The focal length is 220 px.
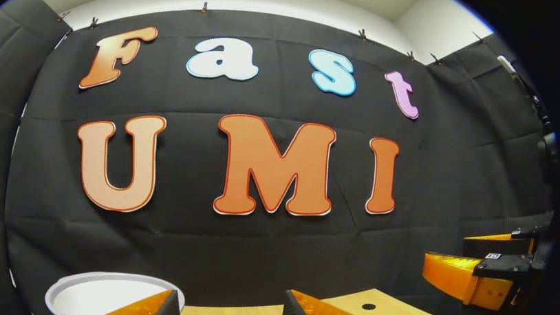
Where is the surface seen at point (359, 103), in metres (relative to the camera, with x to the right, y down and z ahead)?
(0.265, -0.204, 0.673)

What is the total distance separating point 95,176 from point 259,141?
18.13 inches

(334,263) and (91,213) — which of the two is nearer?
(91,213)

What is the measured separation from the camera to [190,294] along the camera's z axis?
1.572ft

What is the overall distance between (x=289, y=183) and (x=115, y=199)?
46.5cm

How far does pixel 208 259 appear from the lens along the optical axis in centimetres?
51.2

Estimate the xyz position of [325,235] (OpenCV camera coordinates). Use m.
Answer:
(0.140, 0.249, 0.596)

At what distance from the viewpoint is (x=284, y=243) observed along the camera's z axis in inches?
22.41

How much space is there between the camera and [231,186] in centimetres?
52.7

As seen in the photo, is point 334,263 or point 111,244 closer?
point 111,244

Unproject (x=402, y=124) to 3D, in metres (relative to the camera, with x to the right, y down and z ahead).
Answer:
(0.459, -0.153, 0.722)

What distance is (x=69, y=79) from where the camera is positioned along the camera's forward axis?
1.442 feet

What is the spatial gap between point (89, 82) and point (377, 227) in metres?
1.067

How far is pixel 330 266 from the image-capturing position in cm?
59.4

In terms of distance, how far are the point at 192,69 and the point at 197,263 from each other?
24.41 inches

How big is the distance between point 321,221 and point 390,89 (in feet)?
1.970

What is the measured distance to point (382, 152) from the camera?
67.4 centimetres

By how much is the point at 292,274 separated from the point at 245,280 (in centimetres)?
14.1

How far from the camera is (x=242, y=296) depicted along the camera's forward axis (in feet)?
1.703

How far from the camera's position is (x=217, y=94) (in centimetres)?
55.1
